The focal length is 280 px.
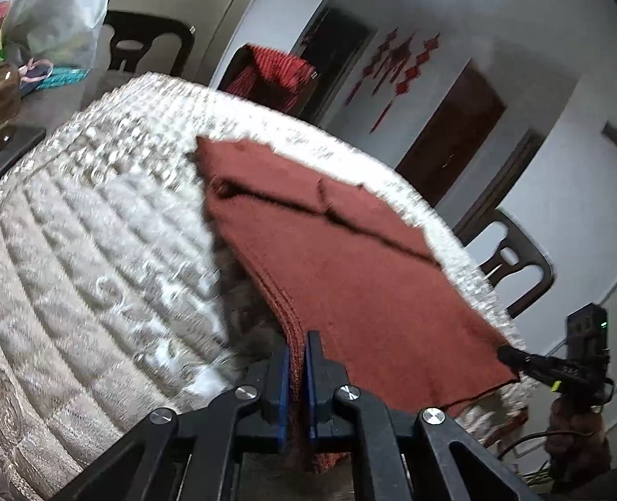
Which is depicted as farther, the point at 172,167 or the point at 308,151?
the point at 308,151

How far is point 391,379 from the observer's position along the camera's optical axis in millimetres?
164

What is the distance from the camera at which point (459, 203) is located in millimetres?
2856

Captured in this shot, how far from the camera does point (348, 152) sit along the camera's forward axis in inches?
28.90

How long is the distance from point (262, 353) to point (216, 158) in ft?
0.706

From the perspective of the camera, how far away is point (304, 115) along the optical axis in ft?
11.839

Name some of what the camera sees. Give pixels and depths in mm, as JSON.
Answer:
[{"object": "quilted round table", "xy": [74, 244], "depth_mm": 132}, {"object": "rust-red knit sweater", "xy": [357, 280], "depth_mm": 225}]

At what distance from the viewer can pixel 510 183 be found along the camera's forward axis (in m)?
2.345

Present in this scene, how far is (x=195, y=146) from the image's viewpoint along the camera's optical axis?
1.032 ft

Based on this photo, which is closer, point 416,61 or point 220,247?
point 220,247

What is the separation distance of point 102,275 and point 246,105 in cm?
62.7

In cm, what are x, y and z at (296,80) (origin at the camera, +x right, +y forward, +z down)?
(-4.2, 101.5, -72.3)

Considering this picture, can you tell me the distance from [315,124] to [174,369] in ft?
12.918

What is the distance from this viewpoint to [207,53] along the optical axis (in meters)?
0.889

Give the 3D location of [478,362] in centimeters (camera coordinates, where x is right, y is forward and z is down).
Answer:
(17.3, 22.4, 10.9)

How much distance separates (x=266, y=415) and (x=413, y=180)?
3055 mm

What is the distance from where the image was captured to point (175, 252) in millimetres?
177

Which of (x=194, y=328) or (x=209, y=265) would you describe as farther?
(x=209, y=265)
